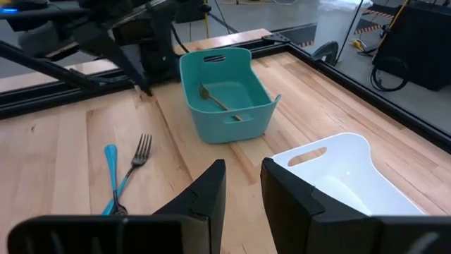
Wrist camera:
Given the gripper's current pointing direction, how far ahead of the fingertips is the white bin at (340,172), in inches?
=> ~7.1 inches.
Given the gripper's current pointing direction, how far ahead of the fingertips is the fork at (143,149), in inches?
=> ~9.6 inches.
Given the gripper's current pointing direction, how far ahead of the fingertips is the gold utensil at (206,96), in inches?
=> ~14.7 inches.
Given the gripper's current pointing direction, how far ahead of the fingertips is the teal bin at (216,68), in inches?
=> ~16.1 inches.
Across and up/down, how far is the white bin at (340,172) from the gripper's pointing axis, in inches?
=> Right by 6.0 inches; down by 4.5 inches.
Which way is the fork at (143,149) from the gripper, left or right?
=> Left.
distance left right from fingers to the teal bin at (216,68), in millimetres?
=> Left by 26 millimetres.
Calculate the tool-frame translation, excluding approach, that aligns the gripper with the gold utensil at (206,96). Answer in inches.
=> Left by 1.9 inches; down by 2.0 inches.
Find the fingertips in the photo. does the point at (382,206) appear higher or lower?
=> Lower.
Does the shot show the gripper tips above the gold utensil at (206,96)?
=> No.
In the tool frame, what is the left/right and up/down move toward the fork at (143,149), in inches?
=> Left by 5.6 inches; down by 4.3 inches.
